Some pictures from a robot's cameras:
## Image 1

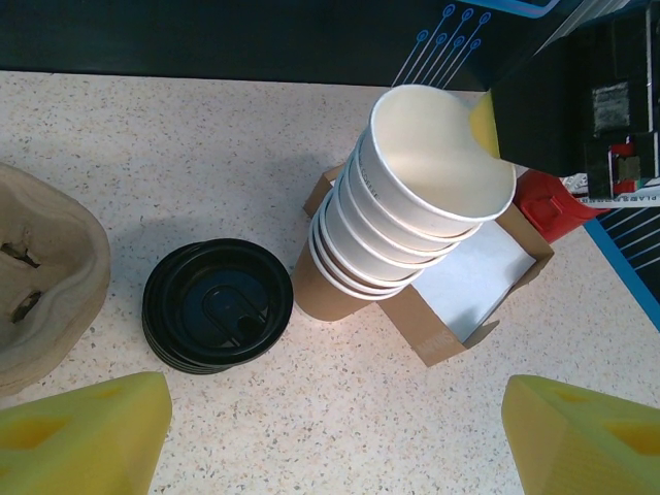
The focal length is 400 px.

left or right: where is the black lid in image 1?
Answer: left
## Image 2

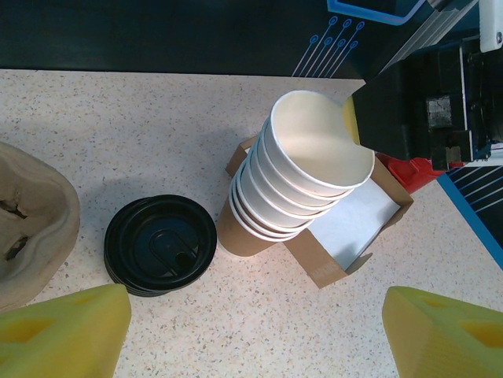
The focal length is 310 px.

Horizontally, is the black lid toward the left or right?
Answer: left
